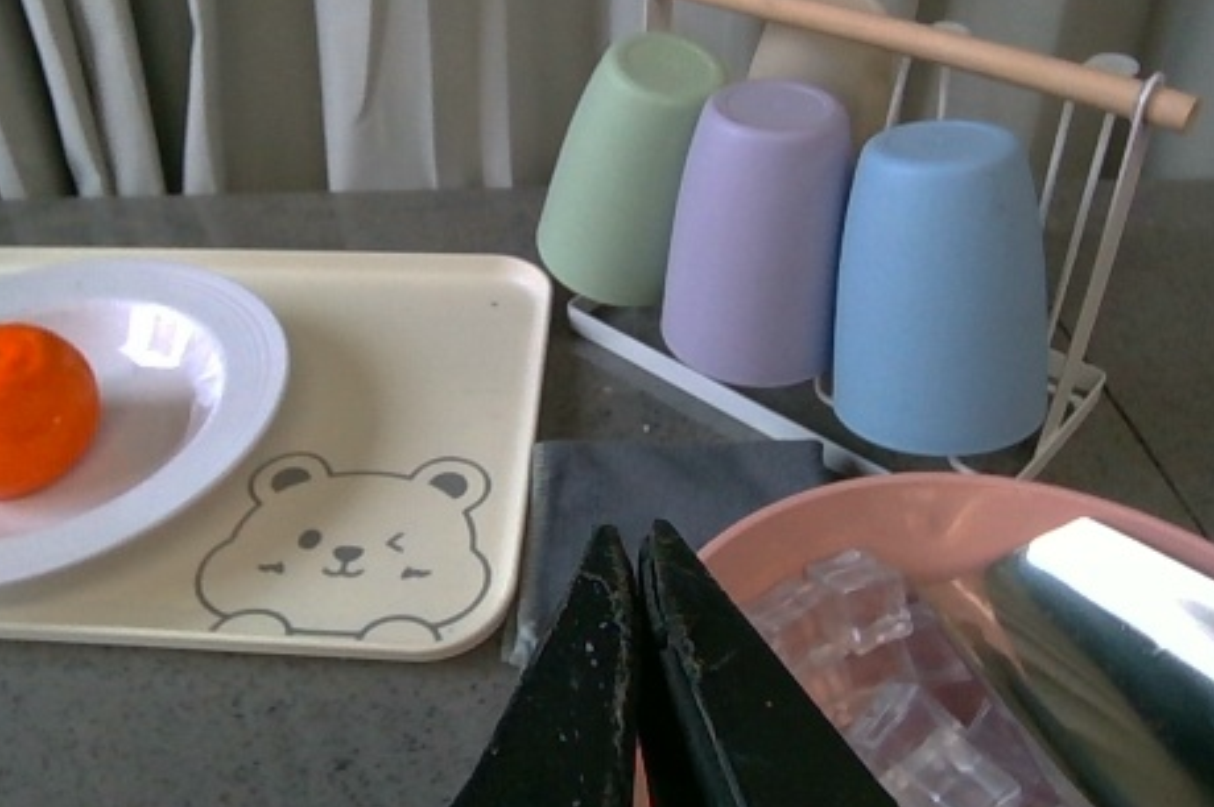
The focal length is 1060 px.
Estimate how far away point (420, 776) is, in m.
0.34
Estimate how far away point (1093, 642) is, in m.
0.29
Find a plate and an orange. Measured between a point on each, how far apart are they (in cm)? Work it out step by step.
Plate: at (183, 346), depth ≈ 51.2 cm
Orange: at (1, 404), depth ≈ 41.6 cm
Offset in the image plane ≈ 4.5 cm
Depth offset = 51.2 − 41.6 = 9.6 cm
Straight-line distance = √(offset in the image plane² + depth offset²) = √(4.5² + 9.6²) = 10.6 cm
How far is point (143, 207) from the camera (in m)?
0.68
